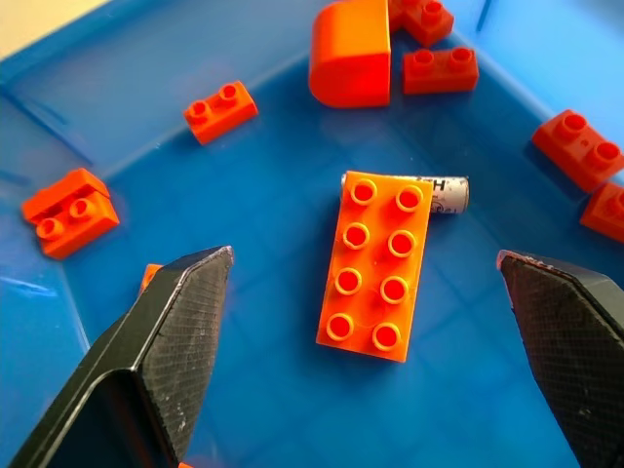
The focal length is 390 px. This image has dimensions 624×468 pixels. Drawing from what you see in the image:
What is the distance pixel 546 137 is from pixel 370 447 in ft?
0.428

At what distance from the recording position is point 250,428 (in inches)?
5.09

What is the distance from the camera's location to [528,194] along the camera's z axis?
0.146m

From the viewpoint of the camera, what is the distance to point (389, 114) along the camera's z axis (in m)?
0.167

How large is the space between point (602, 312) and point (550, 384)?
2.1cm

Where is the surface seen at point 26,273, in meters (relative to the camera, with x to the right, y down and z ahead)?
(-0.110, 0.016, 0.150)

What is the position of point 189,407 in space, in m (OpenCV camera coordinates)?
(-0.021, 0.031, 0.069)

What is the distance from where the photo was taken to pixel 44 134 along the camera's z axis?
15.0cm

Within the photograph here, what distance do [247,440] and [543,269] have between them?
105 millimetres

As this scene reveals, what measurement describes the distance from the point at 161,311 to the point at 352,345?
0.074m

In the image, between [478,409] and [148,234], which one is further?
[148,234]

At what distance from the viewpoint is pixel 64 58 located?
5.29 inches

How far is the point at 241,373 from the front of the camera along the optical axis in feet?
0.448

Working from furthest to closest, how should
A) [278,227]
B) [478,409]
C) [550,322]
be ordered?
[278,227], [478,409], [550,322]

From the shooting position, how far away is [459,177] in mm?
145

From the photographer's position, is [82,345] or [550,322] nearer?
[550,322]

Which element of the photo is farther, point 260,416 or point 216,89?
point 216,89

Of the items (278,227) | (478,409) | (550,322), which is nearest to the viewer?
(550,322)

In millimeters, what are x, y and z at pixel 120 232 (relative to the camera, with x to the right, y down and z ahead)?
(-80, 0, 165)

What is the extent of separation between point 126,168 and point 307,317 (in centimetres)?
10.9

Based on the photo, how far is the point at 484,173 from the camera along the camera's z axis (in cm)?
15.2

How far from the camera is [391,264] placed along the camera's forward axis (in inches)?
4.99

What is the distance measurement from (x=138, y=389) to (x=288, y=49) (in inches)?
6.62
